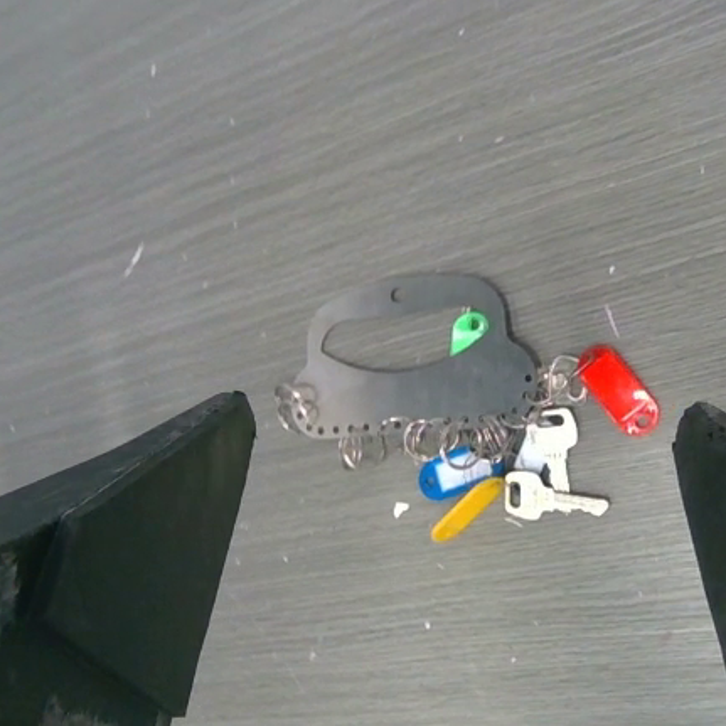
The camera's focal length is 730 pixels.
The fingertips would come level with the yellow-tagged key at (485,491) after a forward move of 10 cm.
Compared with the fingertips, the yellow-tagged key at (485,491) sits off to the side by 1 cm right.
